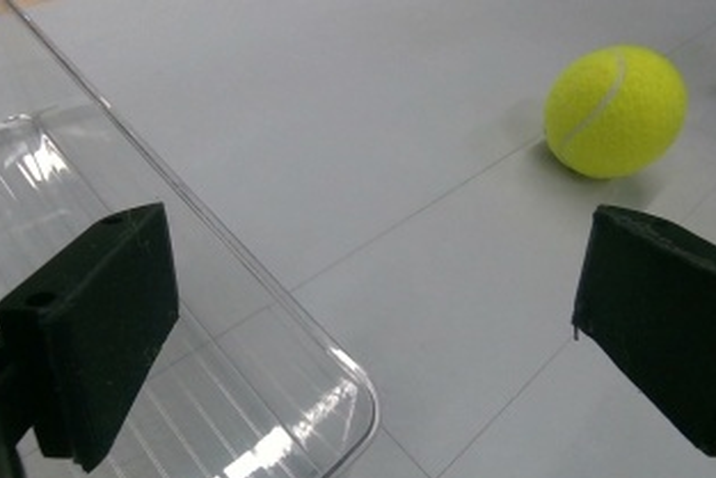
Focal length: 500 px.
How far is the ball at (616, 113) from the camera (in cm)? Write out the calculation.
Physical size: about 6.6 cm
Edges: (568, 65), (660, 157)
Size in the image = sqrt((660 - 568)^2 + (157 - 65)^2) = 130 px
Depth = focal length * physical size / size in the image = 500 * 6.6 / 130 = 25.4 cm
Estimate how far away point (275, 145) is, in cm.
26.6
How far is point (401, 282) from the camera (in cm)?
21.7
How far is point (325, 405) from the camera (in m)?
0.178
